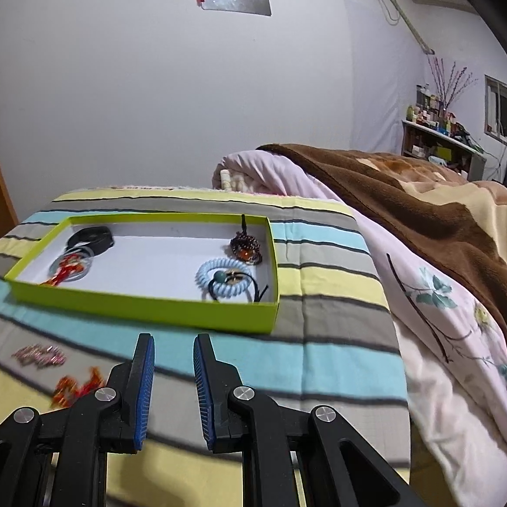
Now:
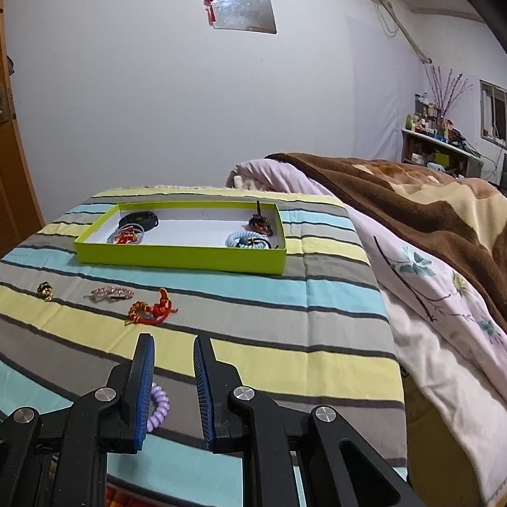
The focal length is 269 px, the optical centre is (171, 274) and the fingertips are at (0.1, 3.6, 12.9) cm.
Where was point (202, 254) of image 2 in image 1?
[157, 306]
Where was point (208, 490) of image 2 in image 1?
out of view
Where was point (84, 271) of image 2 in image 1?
[18, 314]
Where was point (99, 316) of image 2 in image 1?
[24, 388]
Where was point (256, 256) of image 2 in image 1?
[234, 312]
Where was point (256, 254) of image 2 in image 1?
[235, 310]
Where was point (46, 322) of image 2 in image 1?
out of view
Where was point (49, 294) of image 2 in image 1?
out of view
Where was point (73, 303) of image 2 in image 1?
[0, 363]
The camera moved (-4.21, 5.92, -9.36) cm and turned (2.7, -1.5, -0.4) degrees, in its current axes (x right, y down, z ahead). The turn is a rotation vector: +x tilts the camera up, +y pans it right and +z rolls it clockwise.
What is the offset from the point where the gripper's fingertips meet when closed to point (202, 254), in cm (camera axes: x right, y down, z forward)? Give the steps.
Match in image 1: (157, 306)
Lens distortion: small
With the camera's turn undone = (157, 306) rotated by (-2.7, 1.5, 0.4) degrees = (164, 319)
Disparity in y = 319 − 254 = 65 px
Pixels from centre = 319 − 274 = 45 px
Depth = (focal length × move down − pixels from centre × move ahead) / disparity = (269 × 5.92 − 45 × (-9.36)) / 65 = (1592.48 − (-421.2)) / 65 = 2013.68 / 65 = 31.0 cm
Right of the camera = (x − centre x) × depth / focal length = (202 − 171) × 31.0 / 269 = 3.6 cm
Down from the camera = (y − centre y) × depth / focal length = (254 − 274) × 31.0 / 269 = -2.3 cm
Offset = (right, down, depth) − fingertips = (3.6, -2.3, 31.0) − (0.1, 3.6, 12.9) = (3.5, -5.9, 18.1) cm
Between the fingers? no
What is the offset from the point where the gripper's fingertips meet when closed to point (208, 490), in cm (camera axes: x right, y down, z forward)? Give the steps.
Match in image 1: out of view, so can't triangulate
Estimated depth ≈ 12.6 cm
Right of the camera ≈ 2.3 cm
Down from the camera ≈ 13.4 cm
Offset = (right, down, depth) − fingertips = (2.3, 13.4, 12.6) − (0.1, 3.6, 12.9) = (2.2, 9.8, -0.3) cm
Between the fingers? no
